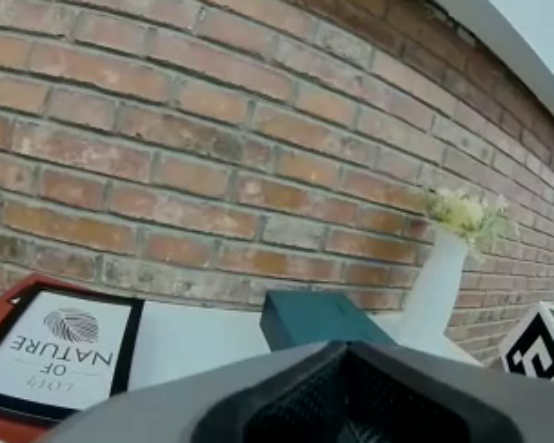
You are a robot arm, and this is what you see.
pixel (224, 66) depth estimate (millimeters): 400
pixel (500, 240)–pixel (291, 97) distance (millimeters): 744
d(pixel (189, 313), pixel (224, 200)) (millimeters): 199
